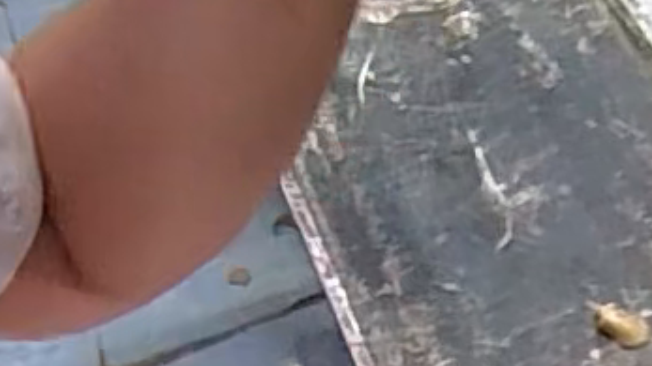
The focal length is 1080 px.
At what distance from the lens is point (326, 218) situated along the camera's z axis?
791 mm

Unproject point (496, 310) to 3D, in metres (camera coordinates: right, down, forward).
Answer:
(0.120, 0.090, 0.749)

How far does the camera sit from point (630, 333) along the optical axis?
0.73 m

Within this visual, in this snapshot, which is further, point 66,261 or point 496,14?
point 496,14

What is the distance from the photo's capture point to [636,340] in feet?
2.39

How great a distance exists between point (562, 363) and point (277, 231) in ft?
3.43

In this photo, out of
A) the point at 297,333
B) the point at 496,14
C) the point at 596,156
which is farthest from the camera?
the point at 297,333

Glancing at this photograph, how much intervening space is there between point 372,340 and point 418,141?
177mm

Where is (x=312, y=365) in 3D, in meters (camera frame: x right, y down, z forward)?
(-0.019, 0.272, 1.606)

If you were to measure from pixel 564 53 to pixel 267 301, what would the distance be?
879 millimetres

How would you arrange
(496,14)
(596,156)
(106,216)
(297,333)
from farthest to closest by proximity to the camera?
(297,333) > (496,14) > (596,156) > (106,216)

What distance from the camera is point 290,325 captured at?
1.64 meters

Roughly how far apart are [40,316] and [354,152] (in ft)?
1.49

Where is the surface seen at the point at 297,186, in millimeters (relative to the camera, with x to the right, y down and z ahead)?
(-20, 3, 801)

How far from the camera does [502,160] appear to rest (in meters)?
0.82

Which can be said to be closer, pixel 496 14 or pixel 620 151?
pixel 620 151

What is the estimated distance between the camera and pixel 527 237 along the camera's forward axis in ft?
2.56

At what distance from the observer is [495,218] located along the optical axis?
0.79 m

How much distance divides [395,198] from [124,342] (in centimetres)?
95.4

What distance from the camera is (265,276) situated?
1680 millimetres

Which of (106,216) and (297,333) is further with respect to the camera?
(297,333)

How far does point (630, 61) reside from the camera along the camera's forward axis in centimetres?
88.6

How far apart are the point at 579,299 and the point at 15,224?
19.24 inches
